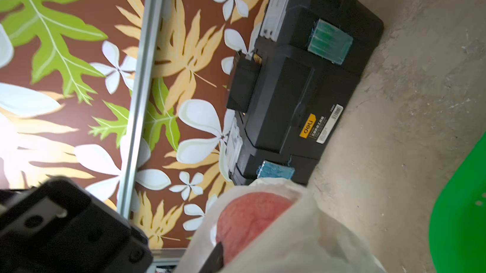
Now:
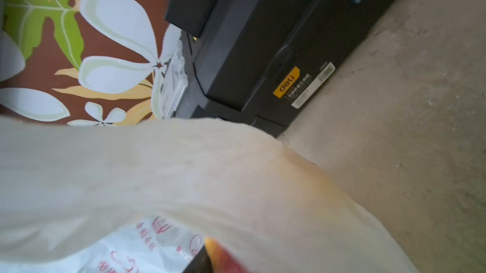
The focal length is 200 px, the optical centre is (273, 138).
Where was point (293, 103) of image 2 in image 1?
[318, 140]
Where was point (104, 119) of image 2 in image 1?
[190, 183]
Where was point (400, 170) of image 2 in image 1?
[405, 169]
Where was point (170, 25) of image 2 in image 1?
[227, 110]
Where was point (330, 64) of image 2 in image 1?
[337, 106]
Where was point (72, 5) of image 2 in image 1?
[175, 114]
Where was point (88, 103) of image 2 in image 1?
[181, 173]
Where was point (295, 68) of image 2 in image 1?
[311, 114]
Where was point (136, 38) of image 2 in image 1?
[208, 123]
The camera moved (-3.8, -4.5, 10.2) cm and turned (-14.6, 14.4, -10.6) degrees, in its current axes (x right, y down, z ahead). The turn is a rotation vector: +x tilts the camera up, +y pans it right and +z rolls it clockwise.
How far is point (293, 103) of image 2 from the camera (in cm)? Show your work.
Match in image 1: (318, 140)
Lens distortion: small
With the camera's turn undone = (318, 140) rotated by (14.6, -14.4, 10.6) degrees = (271, 92)
Parallax in x = 271 - 293 = -22 px
Pixels from centre = 271 - 273 = -2 px
Depth = (focal length × move right - pixels from centre × move ahead) / parallax = (200 × (-3.8) - (-2) × 10.2) / (-22) = (-760 - (-20.4)) / (-22) = -739.6 / (-22) = 33.6 cm
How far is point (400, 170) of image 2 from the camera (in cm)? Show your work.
Match in image 1: (405, 169)
Lens distortion: small
With the camera's turn undone = (405, 169) rotated by (14.6, -14.4, 10.6) degrees = (338, 134)
Parallax in x = 338 - 400 = -62 px
Pixels from centre = 338 - 273 = 65 px
Depth = (focal length × move right - pixels from centre × move ahead) / parallax = (200 × (-3.8) - 65 × 10.2) / (-62) = (-760 - 663) / (-62) = -1423 / (-62) = 23.0 cm
